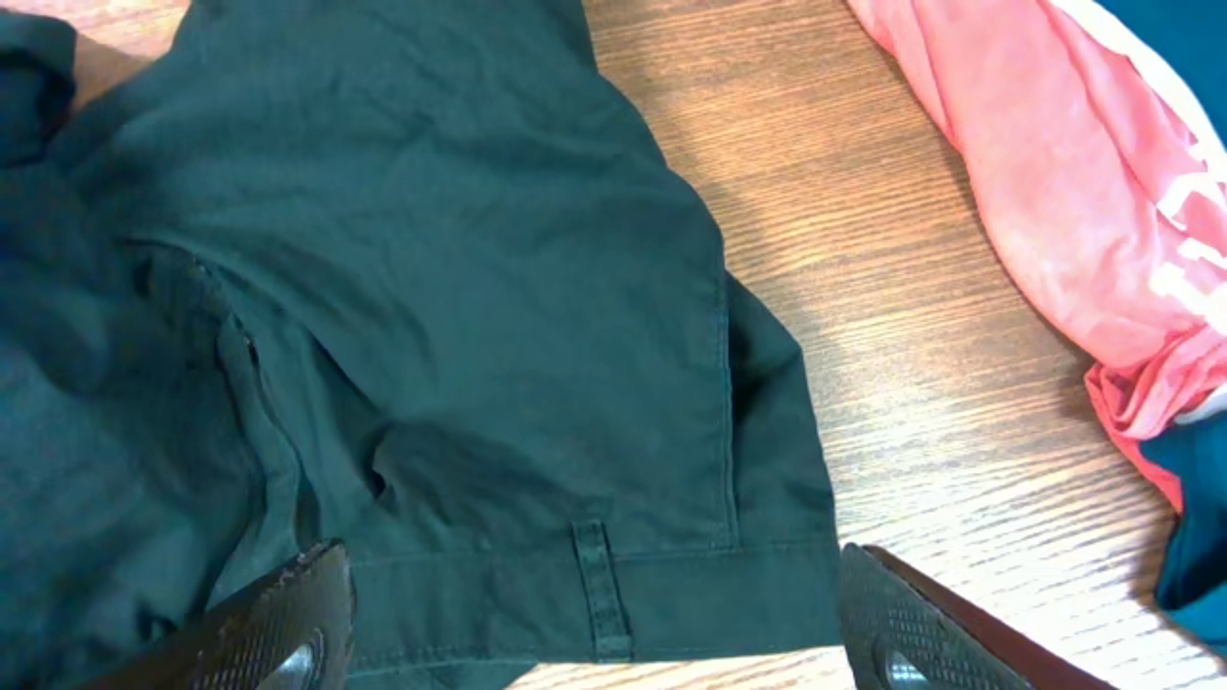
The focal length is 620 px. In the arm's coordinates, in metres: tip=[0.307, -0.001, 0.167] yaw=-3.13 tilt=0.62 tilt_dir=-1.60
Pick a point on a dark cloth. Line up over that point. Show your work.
Dark cloth: pixel (386, 332)
Where the gripper would land: (596, 505)
Error right in the picture ≈ -0.091 m
Error up in the picture ≈ 0.071 m
Picture right, in the arm's axes = (cos(yaw), sin(yaw)) = (cos(-3.13), sin(-3.13)) = (-1.000, -0.012)
Picture up, in the arm's axes = (-sin(yaw), cos(yaw)) = (0.012, -1.000)
Move = error right × picture right + error up × picture up = -0.091 × (-1.000, -0.012) + 0.071 × (0.012, -1.000) = (0.092, -0.070) m
New position = tip + move = (0.307, -0.001) + (0.092, -0.070) = (0.399, -0.071) m
Length of the move = √(0.092² + (-0.070)²) = 0.116 m
Lined up to begin with (within 0.02 m)? 0.116 ≥ 0.02, so no
